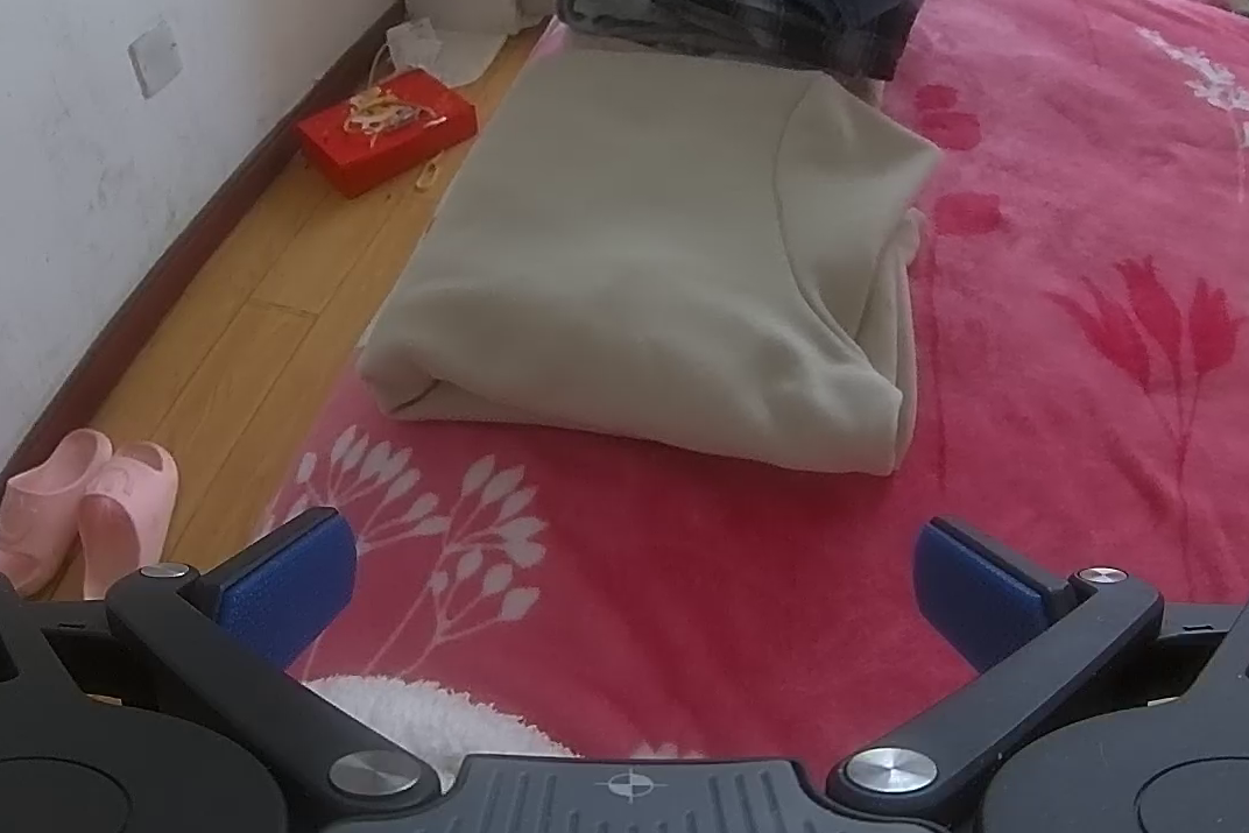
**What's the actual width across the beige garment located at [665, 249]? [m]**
0.220 m

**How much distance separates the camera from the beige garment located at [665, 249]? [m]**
0.368 m

